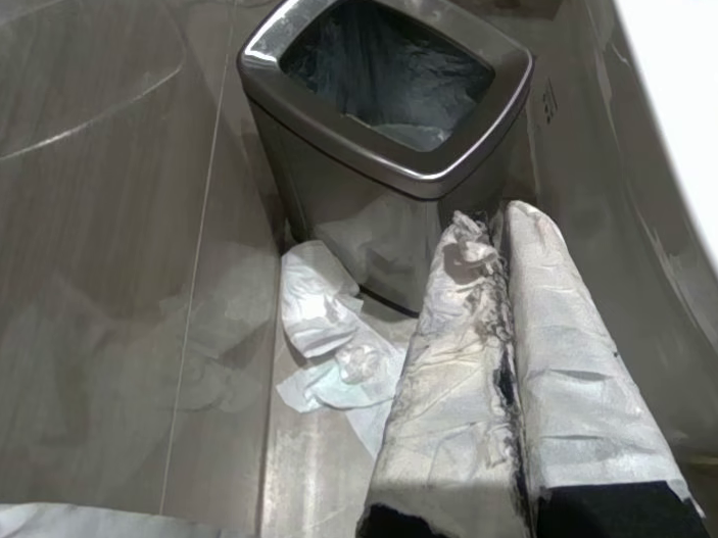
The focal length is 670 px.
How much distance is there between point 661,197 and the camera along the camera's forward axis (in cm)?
40.2

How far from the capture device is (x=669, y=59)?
416 millimetres

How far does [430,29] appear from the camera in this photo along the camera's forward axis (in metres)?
0.627

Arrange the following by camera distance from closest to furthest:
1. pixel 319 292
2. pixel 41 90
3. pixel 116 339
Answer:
pixel 41 90
pixel 116 339
pixel 319 292

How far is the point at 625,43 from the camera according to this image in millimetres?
433

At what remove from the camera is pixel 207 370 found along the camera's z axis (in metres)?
0.576

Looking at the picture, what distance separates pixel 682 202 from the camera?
369 millimetres

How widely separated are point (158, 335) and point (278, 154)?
0.867 ft

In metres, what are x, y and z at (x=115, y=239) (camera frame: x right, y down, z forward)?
(-0.145, -0.018, 0.419)

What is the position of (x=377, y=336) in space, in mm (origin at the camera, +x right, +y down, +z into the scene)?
(25, 79, 786)

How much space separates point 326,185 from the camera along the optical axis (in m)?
0.651

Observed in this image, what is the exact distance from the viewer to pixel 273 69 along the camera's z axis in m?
0.619

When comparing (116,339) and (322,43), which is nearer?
(116,339)

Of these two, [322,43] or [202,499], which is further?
[322,43]

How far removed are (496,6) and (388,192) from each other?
597 mm

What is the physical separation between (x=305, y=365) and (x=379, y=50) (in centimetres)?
36.6

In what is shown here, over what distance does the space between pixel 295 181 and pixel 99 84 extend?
1.025 ft

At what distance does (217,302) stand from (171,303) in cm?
10.7

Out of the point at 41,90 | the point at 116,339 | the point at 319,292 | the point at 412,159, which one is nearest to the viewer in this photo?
the point at 41,90

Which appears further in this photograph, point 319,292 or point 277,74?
point 319,292

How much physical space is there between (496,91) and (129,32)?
0.315 metres

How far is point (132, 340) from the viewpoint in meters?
0.437

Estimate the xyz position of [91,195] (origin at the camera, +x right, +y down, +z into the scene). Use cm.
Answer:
(-14.8, -4.1, 39.0)
